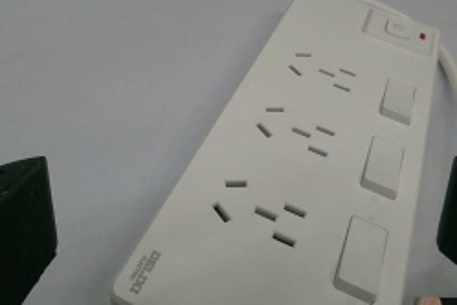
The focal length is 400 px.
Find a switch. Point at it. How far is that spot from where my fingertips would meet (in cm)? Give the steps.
Where the fingertips would meet: pixel (256, 174), depth: about 11.2 cm
Switch: pixel (358, 272), depth: about 13.2 cm
Ahead = object depth - fingertip depth = 13.2 - 11.2 = 2.0 cm
Right of the fingertips: about 3.6 cm
Down from the fingertips: about 3.3 cm
Straight-line distance = sqrt(ahead^2 + right^2 + down^2) = sqrt(2.0^2 + 3.6^2 + 3.3^2) = 5.3 cm
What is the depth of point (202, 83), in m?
0.22
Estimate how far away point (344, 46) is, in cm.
20.9
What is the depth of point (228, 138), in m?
0.16
